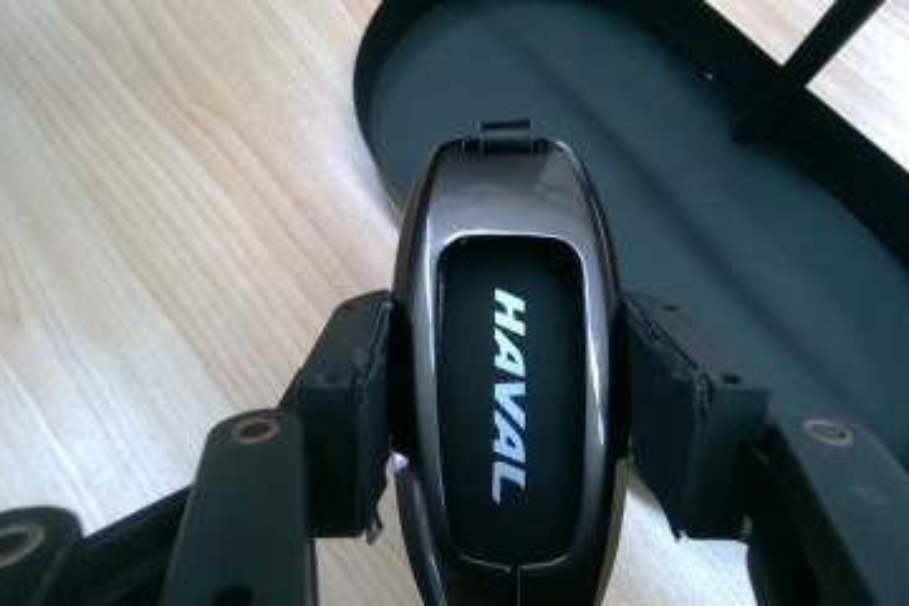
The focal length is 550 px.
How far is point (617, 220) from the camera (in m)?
0.242
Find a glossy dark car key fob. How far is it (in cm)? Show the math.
Position in the image: (508, 440)
Opposite edges: (397, 363), (609, 363)
Size in pixels = 609 − 397 = 212 px
Physical size ≈ 3.2 cm
Distance from the camera = focal length × physical size ÷ size in pixels = 550 × 3.2 ÷ 212 = 8.3 cm
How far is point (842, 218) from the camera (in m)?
0.236
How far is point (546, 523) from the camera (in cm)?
7.6
